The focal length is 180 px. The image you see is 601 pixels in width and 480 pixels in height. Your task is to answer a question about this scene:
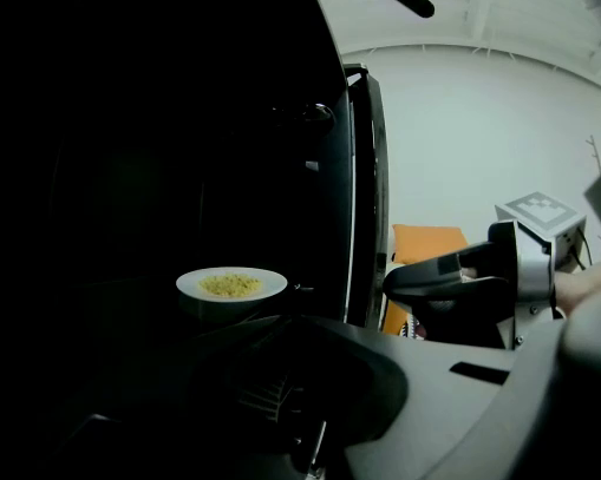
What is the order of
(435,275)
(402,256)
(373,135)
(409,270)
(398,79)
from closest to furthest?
1. (435,275)
2. (409,270)
3. (373,135)
4. (402,256)
5. (398,79)

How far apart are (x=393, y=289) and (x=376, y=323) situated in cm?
15.3

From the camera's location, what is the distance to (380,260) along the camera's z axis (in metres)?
0.255

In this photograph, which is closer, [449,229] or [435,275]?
[435,275]

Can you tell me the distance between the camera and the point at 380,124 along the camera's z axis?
242 mm

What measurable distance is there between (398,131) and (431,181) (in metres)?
0.504

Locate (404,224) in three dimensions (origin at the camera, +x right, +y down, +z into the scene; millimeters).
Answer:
(815, -114, 1296)

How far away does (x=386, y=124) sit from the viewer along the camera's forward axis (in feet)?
4.272

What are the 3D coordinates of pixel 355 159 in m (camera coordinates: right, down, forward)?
(0.085, -0.121, 0.250)

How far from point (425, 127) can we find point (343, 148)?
1575 millimetres

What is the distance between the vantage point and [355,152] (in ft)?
0.818

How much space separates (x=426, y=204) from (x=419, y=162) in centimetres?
35.0

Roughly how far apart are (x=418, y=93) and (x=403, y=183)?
0.900 metres

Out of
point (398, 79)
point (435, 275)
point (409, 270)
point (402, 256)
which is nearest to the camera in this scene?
point (435, 275)

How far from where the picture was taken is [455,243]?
0.959 meters

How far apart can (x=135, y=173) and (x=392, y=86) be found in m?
2.028

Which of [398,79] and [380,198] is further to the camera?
[398,79]

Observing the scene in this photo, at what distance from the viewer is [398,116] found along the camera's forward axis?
1.254 meters

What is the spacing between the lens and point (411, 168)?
1250mm

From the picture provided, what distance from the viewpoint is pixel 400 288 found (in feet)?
0.479

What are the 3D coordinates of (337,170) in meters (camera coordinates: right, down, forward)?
(0.054, -0.101, 0.247)

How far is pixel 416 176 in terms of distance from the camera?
123.9 centimetres
